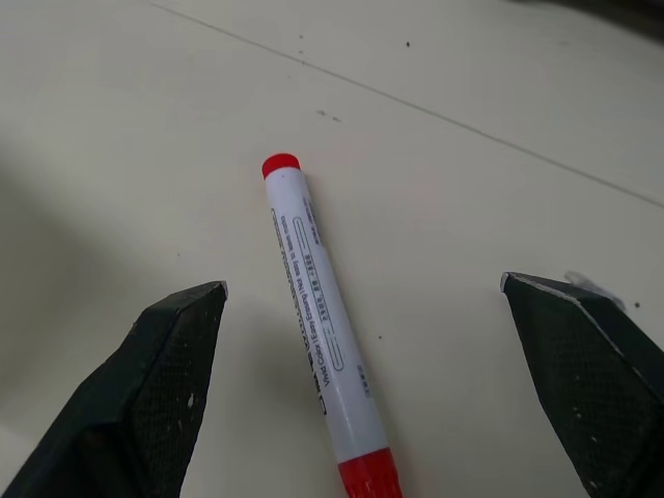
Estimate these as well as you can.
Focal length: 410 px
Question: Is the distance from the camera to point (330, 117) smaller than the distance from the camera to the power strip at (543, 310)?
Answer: Not found.

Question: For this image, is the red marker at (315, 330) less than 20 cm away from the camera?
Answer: Yep.

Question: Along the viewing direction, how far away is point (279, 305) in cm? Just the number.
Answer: 13.2

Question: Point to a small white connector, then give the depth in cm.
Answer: Not found.

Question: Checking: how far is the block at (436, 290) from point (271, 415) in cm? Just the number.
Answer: Not in view.

